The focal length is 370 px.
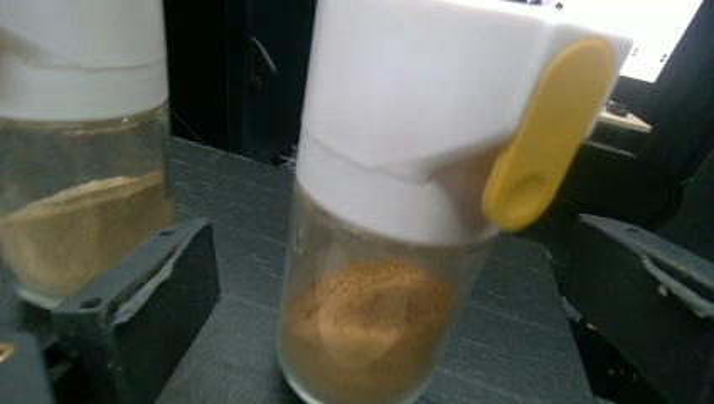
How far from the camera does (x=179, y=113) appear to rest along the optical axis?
61.37 inches

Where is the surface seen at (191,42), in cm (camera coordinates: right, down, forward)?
(-66.5, -64.0, 146.4)

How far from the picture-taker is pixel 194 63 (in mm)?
1516

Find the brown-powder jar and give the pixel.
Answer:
(379, 329)

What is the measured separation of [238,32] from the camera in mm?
1603

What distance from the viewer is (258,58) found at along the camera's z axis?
1.769 meters

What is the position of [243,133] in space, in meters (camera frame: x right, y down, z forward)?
(-0.574, -0.345, 1.858)

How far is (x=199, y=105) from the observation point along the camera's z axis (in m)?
1.623

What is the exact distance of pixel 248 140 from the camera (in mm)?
1905

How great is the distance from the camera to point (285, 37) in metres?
1.925

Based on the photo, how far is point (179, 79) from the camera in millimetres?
1497
